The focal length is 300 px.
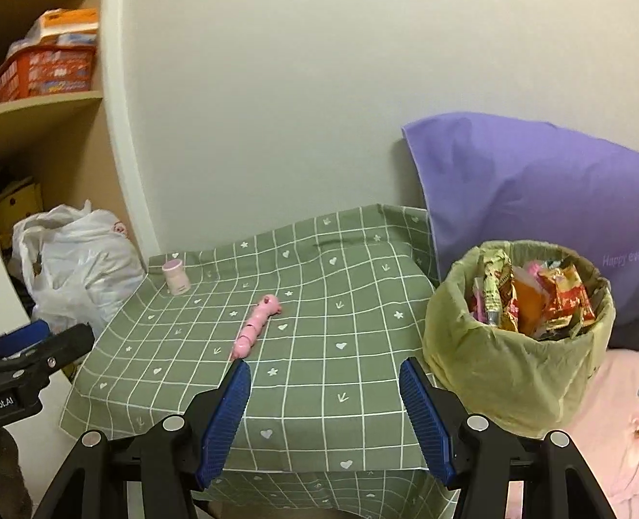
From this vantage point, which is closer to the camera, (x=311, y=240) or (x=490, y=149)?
(x=490, y=149)

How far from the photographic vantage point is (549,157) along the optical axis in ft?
1.40

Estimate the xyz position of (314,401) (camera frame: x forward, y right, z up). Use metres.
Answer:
(0.332, -0.007, -0.170)

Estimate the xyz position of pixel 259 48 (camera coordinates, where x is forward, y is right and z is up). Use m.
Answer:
(0.476, -0.118, 0.419)

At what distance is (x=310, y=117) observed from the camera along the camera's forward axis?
0.54m

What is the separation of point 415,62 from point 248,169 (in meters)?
0.40

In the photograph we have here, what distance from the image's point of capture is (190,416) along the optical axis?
7.8 cm

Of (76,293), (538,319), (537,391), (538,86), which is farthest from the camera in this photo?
(538,86)

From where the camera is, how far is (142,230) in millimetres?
614

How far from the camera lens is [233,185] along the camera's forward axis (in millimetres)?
608

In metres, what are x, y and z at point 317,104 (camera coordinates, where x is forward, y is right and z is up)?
(0.530, -0.006, 0.302)

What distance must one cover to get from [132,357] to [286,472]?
1.074 ft

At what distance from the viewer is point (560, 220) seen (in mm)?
437

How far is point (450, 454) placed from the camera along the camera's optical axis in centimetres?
6.2

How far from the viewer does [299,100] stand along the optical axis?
526mm

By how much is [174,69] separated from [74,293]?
18.89 inches

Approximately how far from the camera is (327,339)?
1.435 ft

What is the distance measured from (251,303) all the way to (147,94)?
0.52 m

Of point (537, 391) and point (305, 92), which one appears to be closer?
point (537, 391)

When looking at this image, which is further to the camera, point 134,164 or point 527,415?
point 134,164

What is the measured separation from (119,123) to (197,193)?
26.0 cm

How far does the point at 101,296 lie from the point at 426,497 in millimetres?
658

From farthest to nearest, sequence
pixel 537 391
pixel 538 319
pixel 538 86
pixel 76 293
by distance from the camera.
1. pixel 538 86
2. pixel 76 293
3. pixel 538 319
4. pixel 537 391
